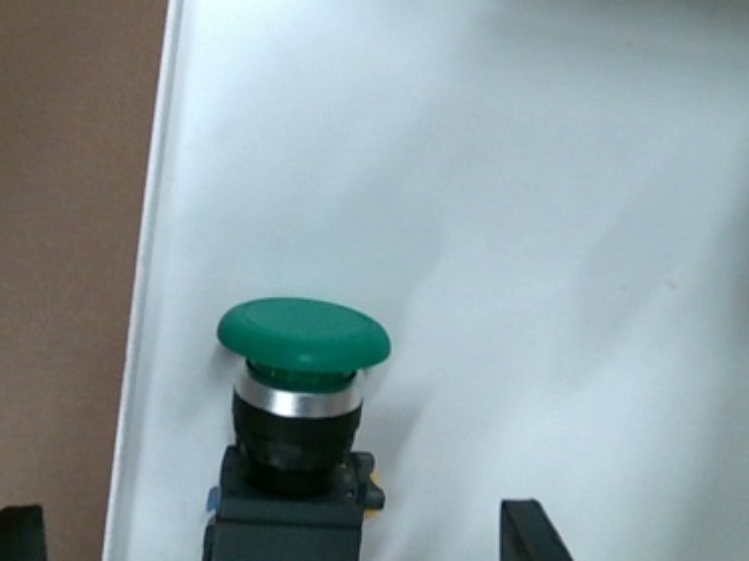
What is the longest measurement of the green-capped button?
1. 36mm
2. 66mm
1
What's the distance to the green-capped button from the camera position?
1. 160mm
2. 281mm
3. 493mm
1
